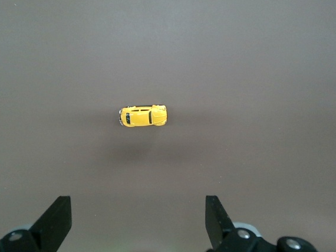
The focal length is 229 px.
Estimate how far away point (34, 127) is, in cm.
54.8
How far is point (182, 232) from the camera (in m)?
0.61
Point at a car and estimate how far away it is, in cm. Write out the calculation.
Position in the image: (142, 116)
Endpoints: (119, 116), (167, 115)
Size in the image = sqrt((167 - 119)^2 + (116 - 115)^2) = 48 px
True size: about 10.9 cm
Distance from the camera = focal length * true size / size in the image = 229 * 10.9 / 48 = 52.0 cm
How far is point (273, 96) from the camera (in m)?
0.53
